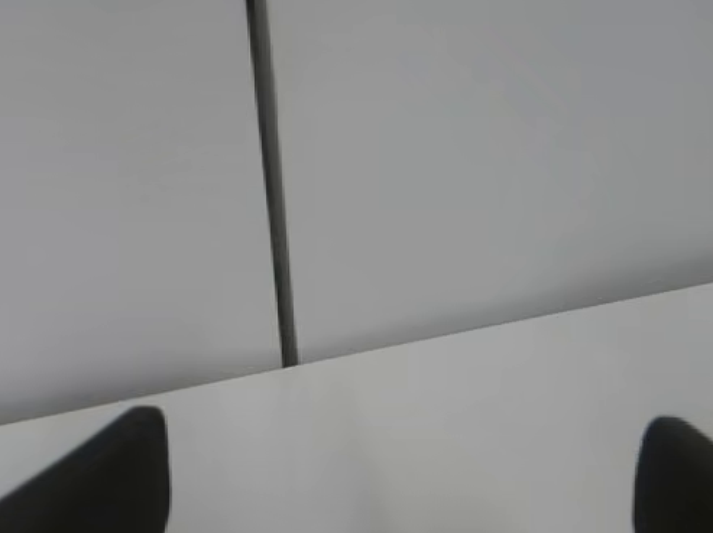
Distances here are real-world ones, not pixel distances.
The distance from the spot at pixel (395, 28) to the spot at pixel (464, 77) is 4.1 cm.
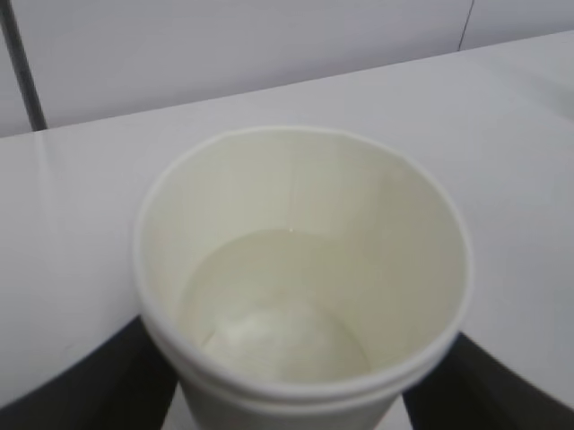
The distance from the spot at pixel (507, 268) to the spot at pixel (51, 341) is 19.0 cm.
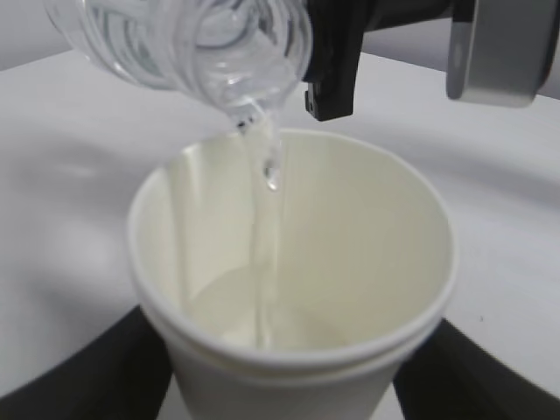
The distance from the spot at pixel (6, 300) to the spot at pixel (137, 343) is 13.7 cm.
